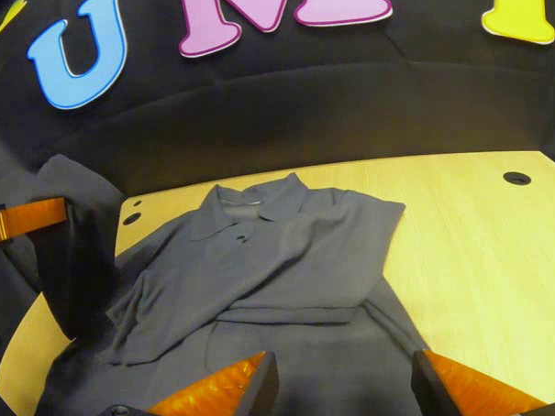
**Question:** What distance separates the yellow wooden table at 553,262 from the camera?
**Answer:** Looks like 0.215 metres.

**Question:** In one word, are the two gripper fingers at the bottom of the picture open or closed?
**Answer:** Open

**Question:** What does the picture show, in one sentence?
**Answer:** A dark grey collared shirt is spread on a pale wooden table in front of a black backdrop with colourful letters, seen from a gripper's camera.

**Question:** What is the distance between the camera and the dark grey polo shirt at 260,280?
**Answer:** The camera is 0.312 metres from the dark grey polo shirt at 260,280.

**Question:** I'd like to know which is nearer the camera: the point at 336,289 or the point at 408,314.
**Answer:** The closer one is the point at 408,314.

**Question:** I need to know: is the point at 332,281 over 0.1 metres from the camera? Return a boolean.
**Answer:** True

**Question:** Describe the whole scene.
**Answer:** A dark grey collared shirt lies partly folded on a light wooden table, with more dark fabric around it. Behind the table is a black backdrop with large colourful letters in blue, pink and yellow. Orange and black gripper parts show at the bottom edge, and another orange piece is at the left.

